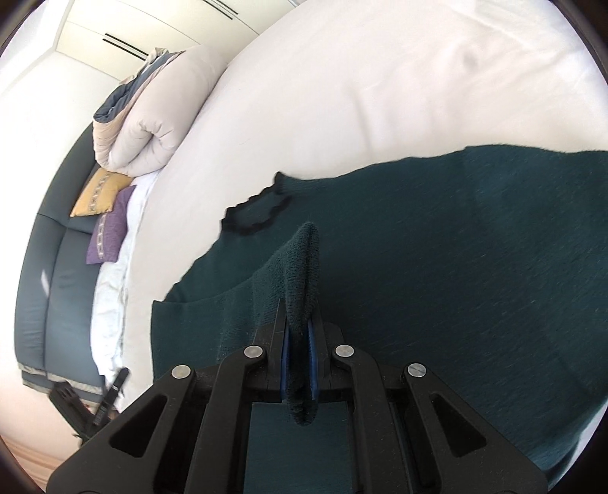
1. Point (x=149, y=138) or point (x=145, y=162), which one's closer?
point (x=149, y=138)
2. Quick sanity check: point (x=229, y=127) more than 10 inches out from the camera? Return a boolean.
True
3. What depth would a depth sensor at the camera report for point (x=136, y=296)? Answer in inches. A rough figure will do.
27
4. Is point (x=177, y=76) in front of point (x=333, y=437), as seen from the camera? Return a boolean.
False
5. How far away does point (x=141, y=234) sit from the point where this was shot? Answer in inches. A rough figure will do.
33
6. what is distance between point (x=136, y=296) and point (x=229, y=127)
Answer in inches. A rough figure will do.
25
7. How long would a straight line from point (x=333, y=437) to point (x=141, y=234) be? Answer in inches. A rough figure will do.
40
